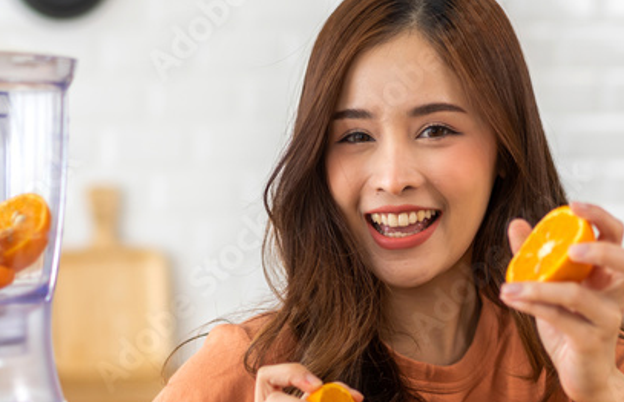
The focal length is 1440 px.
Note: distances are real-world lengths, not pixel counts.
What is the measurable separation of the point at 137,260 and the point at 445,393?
158cm

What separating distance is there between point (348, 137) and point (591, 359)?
0.46 metres

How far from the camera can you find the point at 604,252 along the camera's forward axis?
1159mm

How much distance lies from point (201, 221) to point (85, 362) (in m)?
0.41

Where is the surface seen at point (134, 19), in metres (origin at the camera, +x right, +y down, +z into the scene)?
(-0.39, -0.39, 3.16)

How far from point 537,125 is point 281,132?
5.08 feet

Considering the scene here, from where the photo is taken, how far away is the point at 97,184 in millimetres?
3149

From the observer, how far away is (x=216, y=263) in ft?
10.4

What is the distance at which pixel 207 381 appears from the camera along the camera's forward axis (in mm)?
1616

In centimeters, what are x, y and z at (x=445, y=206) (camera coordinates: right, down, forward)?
(15, 1, 161)

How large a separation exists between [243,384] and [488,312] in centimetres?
31

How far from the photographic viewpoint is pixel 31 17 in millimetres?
3125

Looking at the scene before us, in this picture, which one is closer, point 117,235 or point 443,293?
point 443,293

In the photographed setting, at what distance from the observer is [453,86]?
1.62 m

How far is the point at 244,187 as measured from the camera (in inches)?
126

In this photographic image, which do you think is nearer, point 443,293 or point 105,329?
point 443,293

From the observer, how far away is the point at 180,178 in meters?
3.18

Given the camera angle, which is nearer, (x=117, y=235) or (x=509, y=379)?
(x=509, y=379)

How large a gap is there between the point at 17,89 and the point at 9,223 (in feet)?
0.40

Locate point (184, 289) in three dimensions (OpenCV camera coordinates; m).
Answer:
(-0.28, 0.19, 3.17)

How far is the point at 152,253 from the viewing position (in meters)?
3.13
